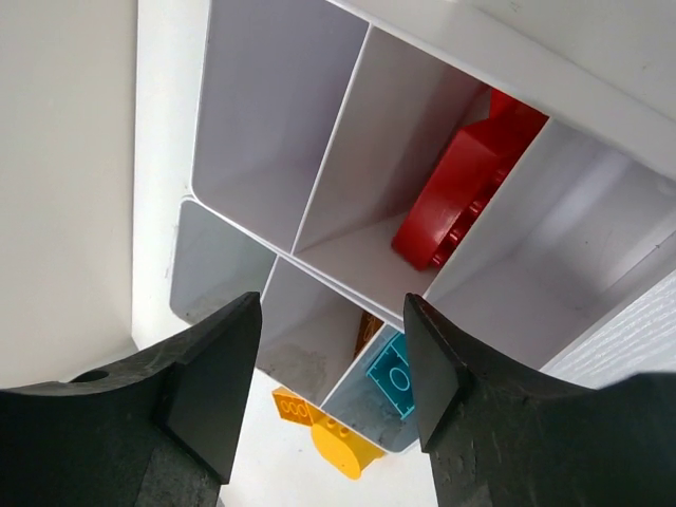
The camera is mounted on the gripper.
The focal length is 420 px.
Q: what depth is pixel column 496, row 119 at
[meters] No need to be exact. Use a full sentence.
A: The distance from the camera to pixel column 496, row 119 is 0.17 meters.
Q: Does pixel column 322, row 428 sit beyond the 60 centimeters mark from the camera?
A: No
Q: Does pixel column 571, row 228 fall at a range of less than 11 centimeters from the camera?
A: No
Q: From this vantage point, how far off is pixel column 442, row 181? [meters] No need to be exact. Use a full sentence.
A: Measured from the camera, pixel column 442, row 181 is 0.17 meters away.
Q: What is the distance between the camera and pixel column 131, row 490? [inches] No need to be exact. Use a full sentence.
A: Pixel column 131, row 490 sits 3 inches from the camera.
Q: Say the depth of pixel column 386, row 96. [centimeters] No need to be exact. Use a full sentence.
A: In this image, the depth of pixel column 386, row 96 is roughly 14 centimeters.
